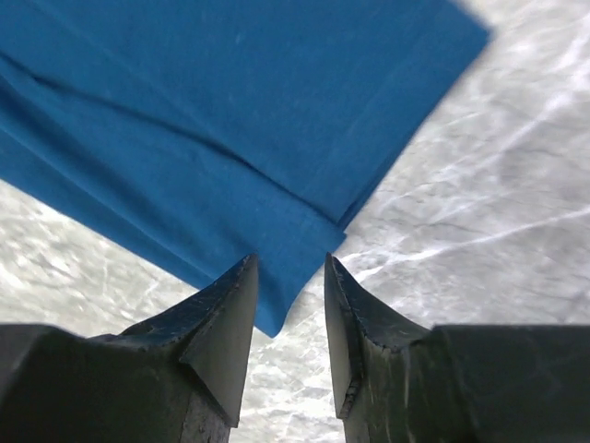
### Compute the depth of point (575, 143) in camera coordinates. Answer in a sentence.
Its depth is about 7.2 inches.

### Looking at this photo, would you say point (188, 60) is nearer to the camera than point (113, 356)? True or false?
false

### I want to know how far point (312, 183) is from the camera. Tell me briefly.
Around 8.1 inches.

### From where this photo was taken, how far away is point (576, 312)? Answer in a sentence.
I'd say 8.9 inches.

### Ranking point (209, 328) and point (462, 197) by distance from the camera, which comes out farther? Answer in a sentence.
It would be point (462, 197).

### Now find how far point (312, 183) is from point (188, 60). Tell me briefly.
3.6 inches or so.

